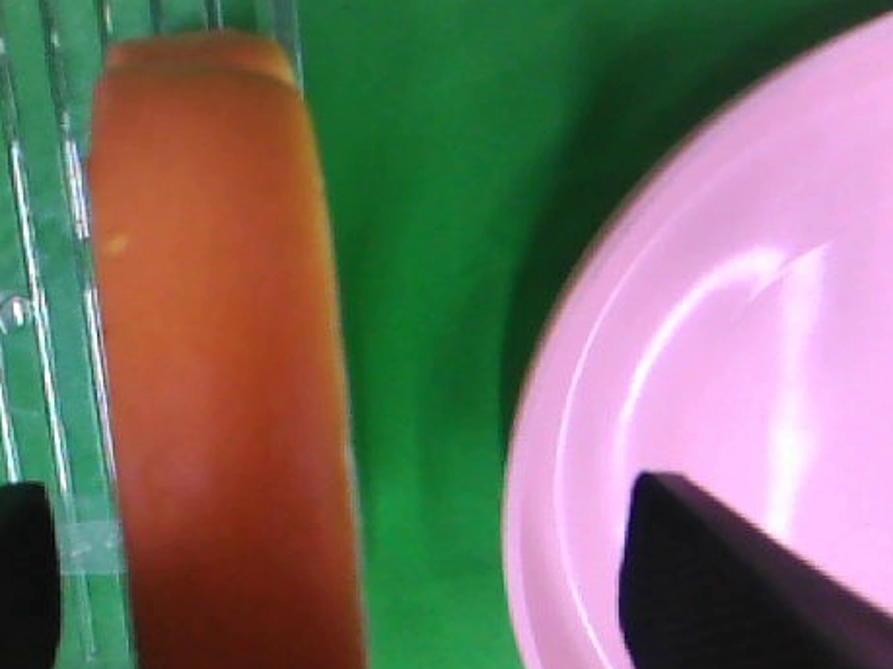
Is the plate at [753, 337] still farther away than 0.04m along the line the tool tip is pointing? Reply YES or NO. YES
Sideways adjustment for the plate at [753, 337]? The lateral offset of the plate at [753, 337] from the gripper fingertips is 0.091m right.
